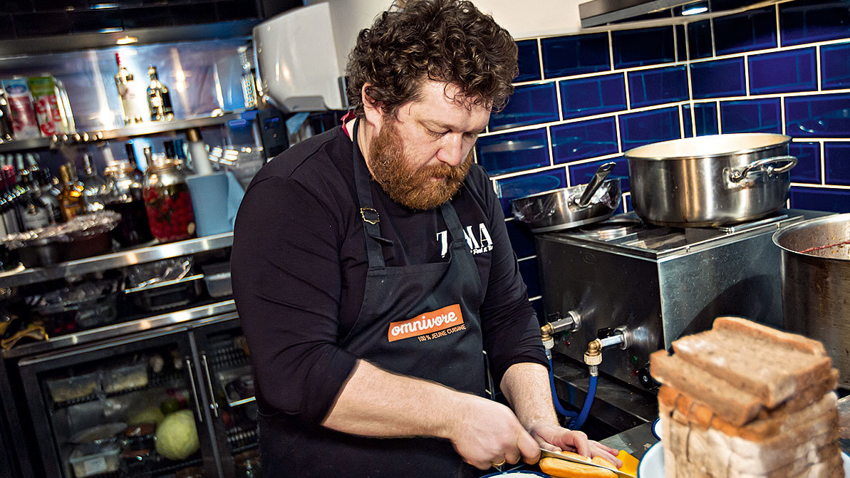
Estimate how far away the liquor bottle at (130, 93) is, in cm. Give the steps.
Edges: (118, 51), (133, 123)
True size ≈ 33.7 cm
Size in pixels = √((133 − 118)² + (123 − 51)²) = 74 px
Focal length ≈ 720 px
Distance from the camera = focal length × true size ÷ size in pixels = 720 × 33.7 ÷ 74 = 327.9 cm
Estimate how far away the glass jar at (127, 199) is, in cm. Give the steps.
Edges: (116, 162), (133, 245)
True size ≈ 34.7 cm
Size in pixels = √((133 − 116)² + (245 − 162)²) = 85 px
Distance from the camera = focal length × true size ÷ size in pixels = 720 × 34.7 ÷ 85 = 293.9 cm
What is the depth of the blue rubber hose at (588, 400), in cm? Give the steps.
Edges: (597, 376), (574, 429)
True size ≈ 14.7 cm
Size in pixels = √((597 − 574)² + (429 − 376)²) = 58 px
Distance from the camera = focal length × true size ÷ size in pixels = 720 × 14.7 ÷ 58 = 182.5 cm
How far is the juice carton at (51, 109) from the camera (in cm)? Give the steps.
Edges: (44, 75), (58, 134)
True size ≈ 26.7 cm
Size in pixels = √((58 − 44)² + (134 − 75)²) = 61 px
Distance from the camera = focal length × true size ÷ size in pixels = 720 × 26.7 ÷ 61 = 315.1 cm
